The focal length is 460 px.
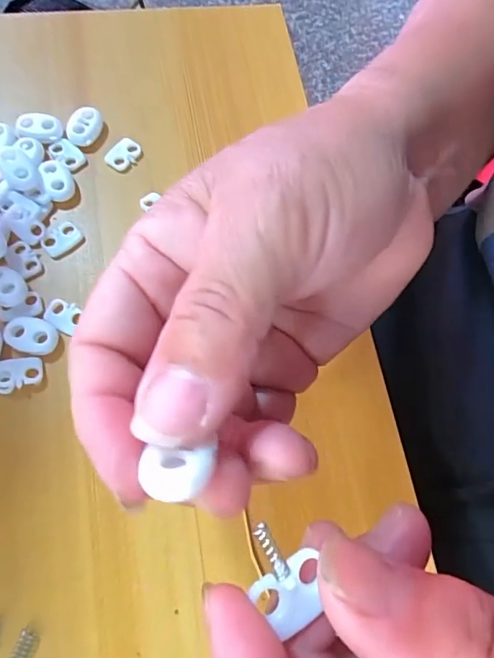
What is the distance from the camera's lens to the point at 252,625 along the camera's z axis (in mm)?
82

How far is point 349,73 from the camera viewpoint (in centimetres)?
101.3

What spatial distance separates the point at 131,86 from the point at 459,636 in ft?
0.912

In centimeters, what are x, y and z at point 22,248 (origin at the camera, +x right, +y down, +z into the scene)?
(-10.5, -3.7, 21.4)

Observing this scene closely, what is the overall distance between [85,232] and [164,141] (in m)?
0.070

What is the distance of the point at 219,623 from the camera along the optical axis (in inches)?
3.22

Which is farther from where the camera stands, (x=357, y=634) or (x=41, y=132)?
(x=41, y=132)

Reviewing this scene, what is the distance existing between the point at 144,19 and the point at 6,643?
312 mm

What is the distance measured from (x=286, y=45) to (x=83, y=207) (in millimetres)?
155

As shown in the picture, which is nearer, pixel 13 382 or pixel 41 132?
pixel 13 382

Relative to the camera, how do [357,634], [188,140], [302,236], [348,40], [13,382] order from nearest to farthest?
[357,634], [302,236], [13,382], [188,140], [348,40]

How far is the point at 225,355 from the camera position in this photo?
96 mm

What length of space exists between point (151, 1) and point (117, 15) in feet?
3.175

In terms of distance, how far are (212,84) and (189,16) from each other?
0.047 metres

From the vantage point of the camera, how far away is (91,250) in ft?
0.707

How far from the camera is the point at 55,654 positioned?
164mm

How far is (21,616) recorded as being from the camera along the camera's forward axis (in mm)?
167

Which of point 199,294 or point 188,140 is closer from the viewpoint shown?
point 199,294

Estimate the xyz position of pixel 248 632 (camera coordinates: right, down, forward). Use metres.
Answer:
(0.000, 0.053, 0.081)

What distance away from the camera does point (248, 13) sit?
27.6 centimetres

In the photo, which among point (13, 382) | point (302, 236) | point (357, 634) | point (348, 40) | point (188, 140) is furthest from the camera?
point (348, 40)

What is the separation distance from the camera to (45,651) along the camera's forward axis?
6.46 inches

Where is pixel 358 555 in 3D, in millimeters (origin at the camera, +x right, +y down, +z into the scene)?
(22, 44, 90)
